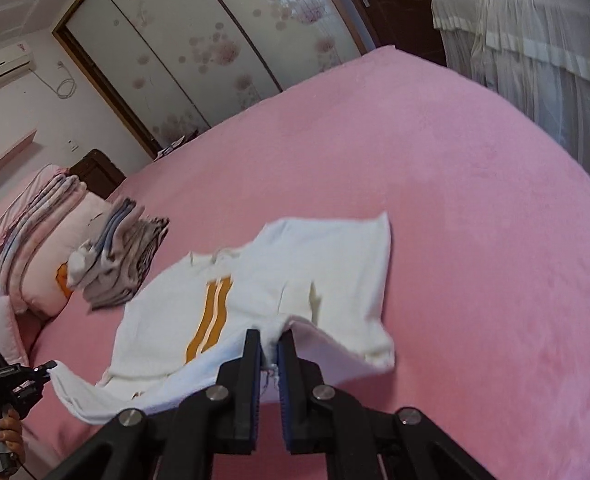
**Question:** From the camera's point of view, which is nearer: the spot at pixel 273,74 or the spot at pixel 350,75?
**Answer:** the spot at pixel 350,75

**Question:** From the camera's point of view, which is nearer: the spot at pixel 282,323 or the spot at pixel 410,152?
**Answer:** the spot at pixel 282,323

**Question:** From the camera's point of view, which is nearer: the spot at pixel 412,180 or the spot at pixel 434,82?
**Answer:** the spot at pixel 412,180

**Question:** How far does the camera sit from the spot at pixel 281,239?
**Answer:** 16.9 inches

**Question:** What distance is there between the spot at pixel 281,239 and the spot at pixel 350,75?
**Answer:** 36.0 inches

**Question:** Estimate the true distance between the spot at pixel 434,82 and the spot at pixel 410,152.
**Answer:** 14.2 inches

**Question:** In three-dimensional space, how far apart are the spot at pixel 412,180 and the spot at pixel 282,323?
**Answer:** 13.6 inches

